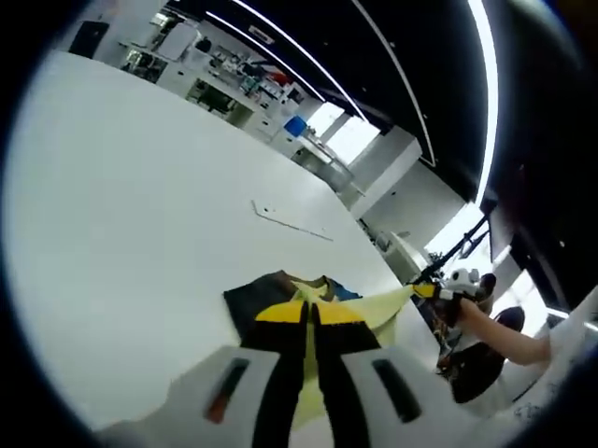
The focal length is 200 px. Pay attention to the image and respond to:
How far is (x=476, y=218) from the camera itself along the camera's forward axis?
3.579 m

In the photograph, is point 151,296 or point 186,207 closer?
point 151,296

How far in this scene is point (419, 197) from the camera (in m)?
4.717

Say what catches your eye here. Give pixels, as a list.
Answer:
- white table [121, 187]

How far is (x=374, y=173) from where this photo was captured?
4.341 meters

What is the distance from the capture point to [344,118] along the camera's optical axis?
5.981 metres

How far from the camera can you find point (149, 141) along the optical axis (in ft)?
0.947

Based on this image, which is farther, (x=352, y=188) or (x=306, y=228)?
(x=352, y=188)

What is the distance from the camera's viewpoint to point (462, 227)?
378.5 centimetres

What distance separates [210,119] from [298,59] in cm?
623.1

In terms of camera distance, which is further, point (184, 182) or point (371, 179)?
point (371, 179)

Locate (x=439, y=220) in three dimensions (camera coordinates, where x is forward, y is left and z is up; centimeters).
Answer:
(421.7, -337.5, -4.3)

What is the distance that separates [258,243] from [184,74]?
6.786ft

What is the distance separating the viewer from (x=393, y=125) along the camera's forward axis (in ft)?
14.593

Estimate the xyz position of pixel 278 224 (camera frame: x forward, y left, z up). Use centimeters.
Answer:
(45.3, 6.6, -1.2)

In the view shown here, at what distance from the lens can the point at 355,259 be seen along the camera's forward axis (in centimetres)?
64.0

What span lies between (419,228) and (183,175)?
17.144 feet

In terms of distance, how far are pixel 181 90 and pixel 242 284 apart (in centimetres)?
213.1
